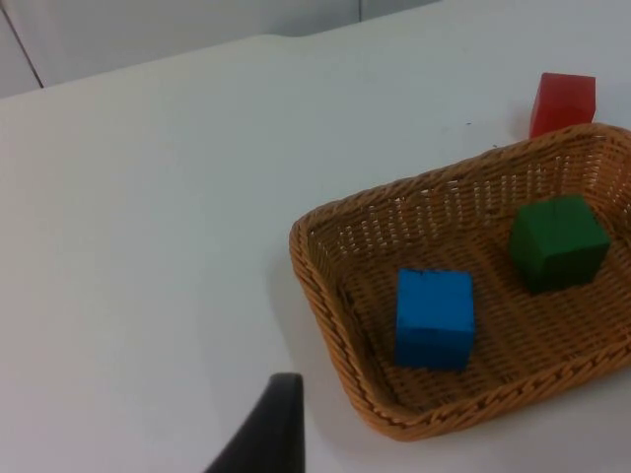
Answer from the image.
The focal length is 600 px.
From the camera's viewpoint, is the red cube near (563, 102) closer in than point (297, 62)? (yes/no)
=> Yes
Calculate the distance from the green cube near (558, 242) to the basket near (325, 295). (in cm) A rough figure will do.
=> ~17 centimetres
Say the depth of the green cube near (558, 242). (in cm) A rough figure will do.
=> Roughly 43 centimetres.
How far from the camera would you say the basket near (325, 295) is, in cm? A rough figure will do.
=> Close to 41 centimetres.
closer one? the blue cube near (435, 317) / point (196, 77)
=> Going with the blue cube near (435, 317).
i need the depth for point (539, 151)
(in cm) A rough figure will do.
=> Close to 49 centimetres.
